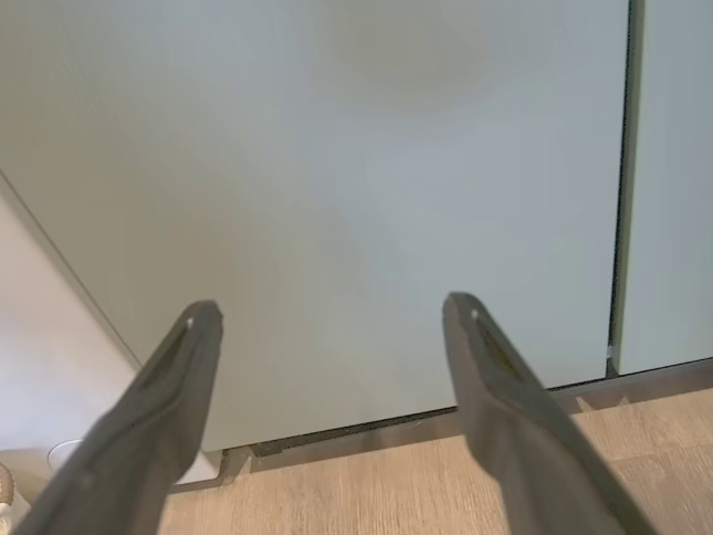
(1) the spot at (180, 208) or the spot at (503, 365) nearer to camera
Solution: Measured from the camera, the closer of the spot at (180, 208) and the spot at (503, 365) is the spot at (503, 365).
(2) In terms of distance from the camera, does the spot at (486, 438) exceed the spot at (659, 341)?
Solution: No.
(3) camera to the spot at (150, 283) distance pls
No need to be exact.
Solution: The distance from the camera to the spot at (150, 283) is 42 centimetres.
(4) What is the distance between the camera and the spot at (480, 284)? No need to be exact.
Solution: The camera is separated from the spot at (480, 284) by 45 centimetres.
(5) If I'm looking through this camera, how far away is the spot at (678, 86)? No need to be exact.
Solution: Measured from the camera, the spot at (678, 86) is 35 centimetres away.
(6) How long would a straight line from the spot at (150, 283) to the spot at (180, 208) be? No need to be exact.
Solution: Taking depth into account, the spot at (150, 283) and the spot at (180, 208) are 8 centimetres apart.
